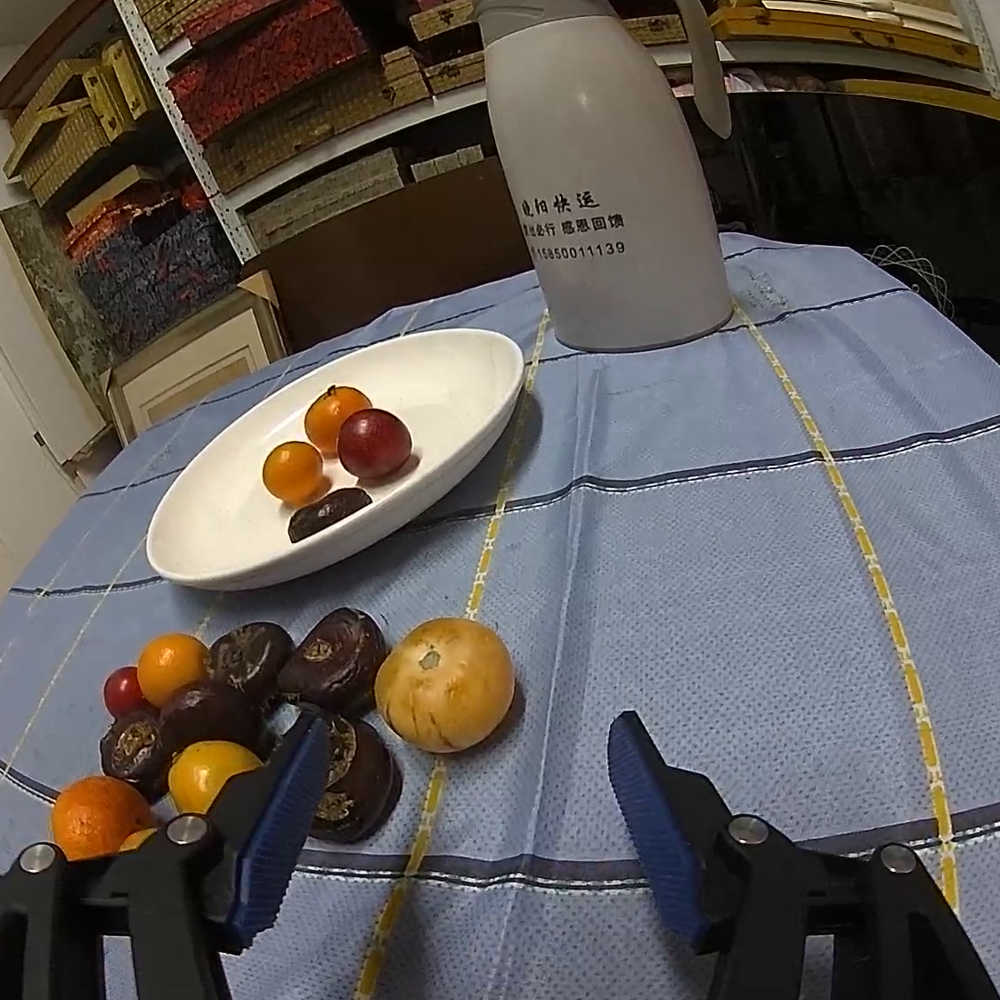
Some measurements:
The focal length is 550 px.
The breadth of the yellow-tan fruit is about 42 mm.
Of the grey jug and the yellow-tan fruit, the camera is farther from the grey jug.
